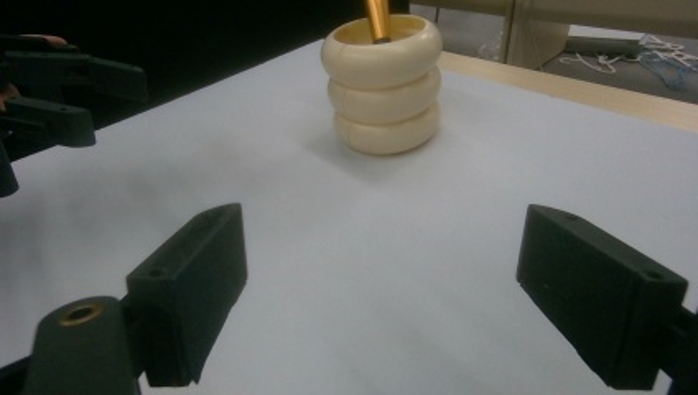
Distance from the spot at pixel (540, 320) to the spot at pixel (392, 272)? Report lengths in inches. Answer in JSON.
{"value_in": 3.5}
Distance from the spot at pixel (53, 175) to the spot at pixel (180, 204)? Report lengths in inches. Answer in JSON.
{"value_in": 7.5}
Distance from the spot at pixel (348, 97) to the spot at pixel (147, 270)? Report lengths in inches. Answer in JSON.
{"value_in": 10.3}
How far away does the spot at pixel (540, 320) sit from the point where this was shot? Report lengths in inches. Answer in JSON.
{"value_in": 7.8}
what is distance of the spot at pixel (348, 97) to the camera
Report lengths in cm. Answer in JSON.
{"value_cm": 30.5}
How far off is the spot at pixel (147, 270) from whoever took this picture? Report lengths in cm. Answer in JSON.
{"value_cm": 6.5}
